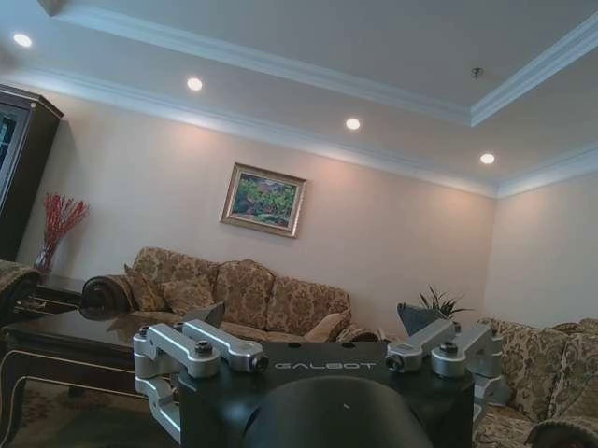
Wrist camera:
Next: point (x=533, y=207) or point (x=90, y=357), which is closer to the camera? Of point (x=533, y=207) and point (x=90, y=357), nearest the camera position is point (x=90, y=357).
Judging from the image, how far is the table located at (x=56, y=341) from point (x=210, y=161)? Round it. The distance from the table located at (x=56, y=341) to point (x=210, y=161) is 8 ft.
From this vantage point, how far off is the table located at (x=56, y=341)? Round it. The table located at (x=56, y=341) appears at a camera distance of 5 ft.
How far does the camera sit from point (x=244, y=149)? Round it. Point (x=244, y=149) has a depth from the camera of 12 ft.
